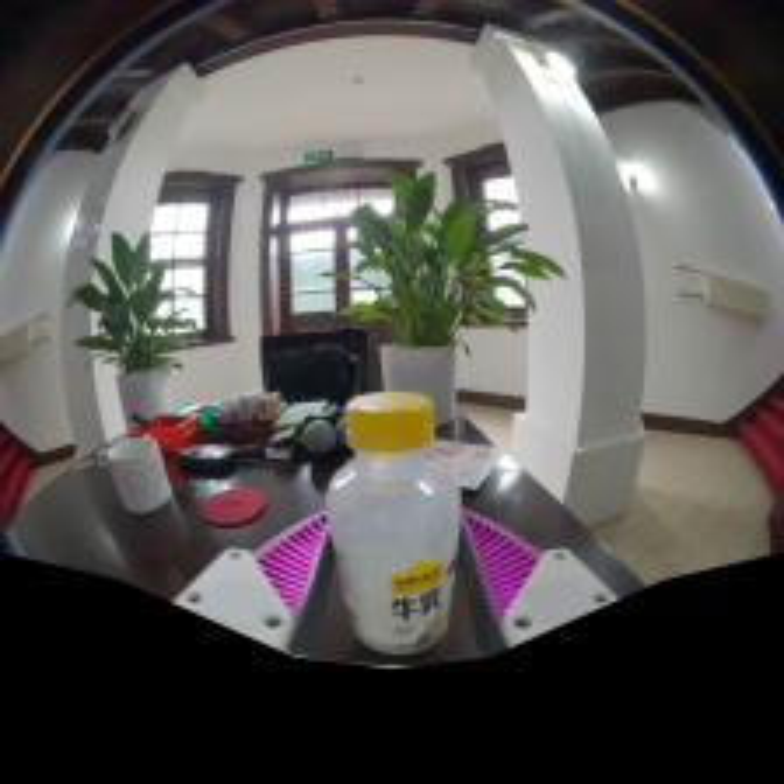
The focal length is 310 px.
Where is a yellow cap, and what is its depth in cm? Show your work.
Pixel: (379, 421)
Opposite edges: (348, 421), (432, 421)
Span in the image = 432 − 348 = 84 px
True span ≈ 3.4 cm
Distance = focal length × true span ÷ span in the image = 310 × 3.4 ÷ 84 = 12.5 cm
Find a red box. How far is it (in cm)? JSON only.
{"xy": [173, 432], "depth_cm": 46.4}
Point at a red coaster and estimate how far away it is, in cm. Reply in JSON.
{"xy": [239, 505], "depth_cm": 32.4}
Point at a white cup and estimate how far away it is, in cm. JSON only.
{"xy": [138, 470], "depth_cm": 26.8}
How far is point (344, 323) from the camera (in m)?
3.600
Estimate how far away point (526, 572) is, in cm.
8.7
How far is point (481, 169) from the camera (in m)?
2.782
